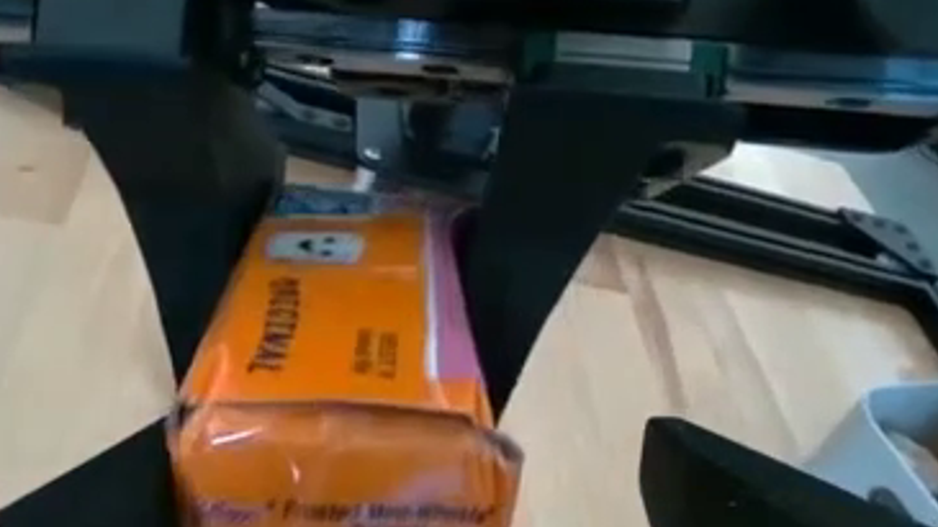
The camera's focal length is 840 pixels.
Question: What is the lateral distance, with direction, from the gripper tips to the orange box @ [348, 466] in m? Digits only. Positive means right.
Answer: -0.011

